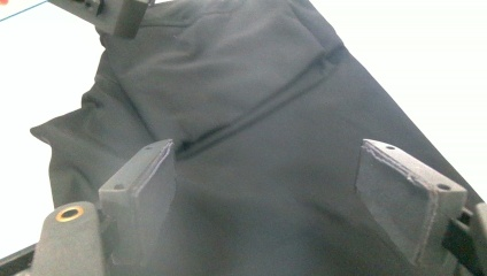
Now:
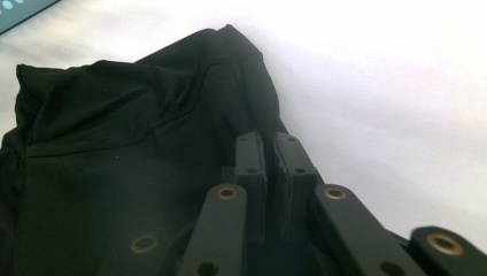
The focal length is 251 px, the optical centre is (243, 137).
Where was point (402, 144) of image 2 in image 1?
out of view
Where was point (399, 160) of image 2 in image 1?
out of view
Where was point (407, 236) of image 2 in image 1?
out of view
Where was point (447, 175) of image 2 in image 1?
out of view
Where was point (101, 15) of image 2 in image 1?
out of view
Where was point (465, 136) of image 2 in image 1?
out of view
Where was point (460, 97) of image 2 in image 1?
out of view
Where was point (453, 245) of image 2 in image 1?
on the gripper
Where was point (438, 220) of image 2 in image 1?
out of view
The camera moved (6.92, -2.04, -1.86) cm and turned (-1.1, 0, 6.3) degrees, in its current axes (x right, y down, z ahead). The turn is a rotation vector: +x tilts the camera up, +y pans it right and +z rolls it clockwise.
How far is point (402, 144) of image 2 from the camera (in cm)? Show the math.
Match in image 1: out of view, so can't triangulate
Depth by eye ~ 15.9 cm
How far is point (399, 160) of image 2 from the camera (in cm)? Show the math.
Match in image 1: out of view, so can't triangulate
Depth by eye ~ 15.3 cm
